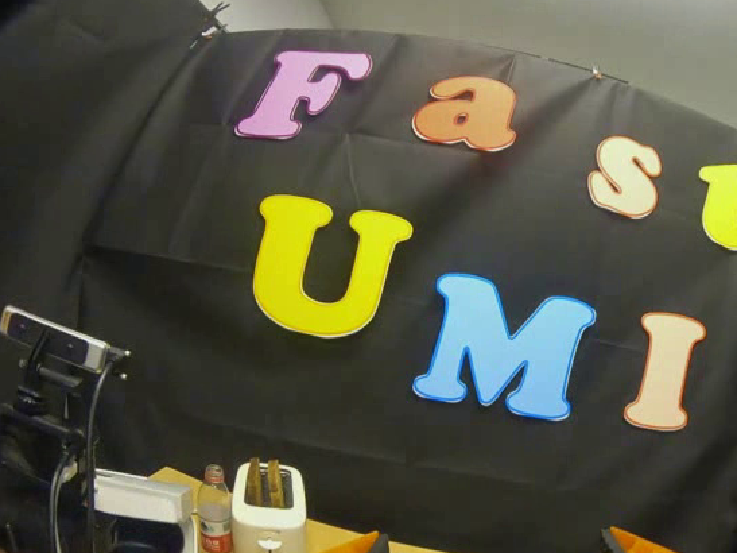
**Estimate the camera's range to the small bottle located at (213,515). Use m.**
0.572

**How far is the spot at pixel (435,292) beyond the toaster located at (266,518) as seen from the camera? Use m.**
0.309

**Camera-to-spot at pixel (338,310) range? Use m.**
0.880

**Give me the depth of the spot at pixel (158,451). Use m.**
0.893

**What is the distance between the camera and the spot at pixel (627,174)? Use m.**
0.861

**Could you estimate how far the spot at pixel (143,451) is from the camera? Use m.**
0.892

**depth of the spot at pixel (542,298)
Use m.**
0.846

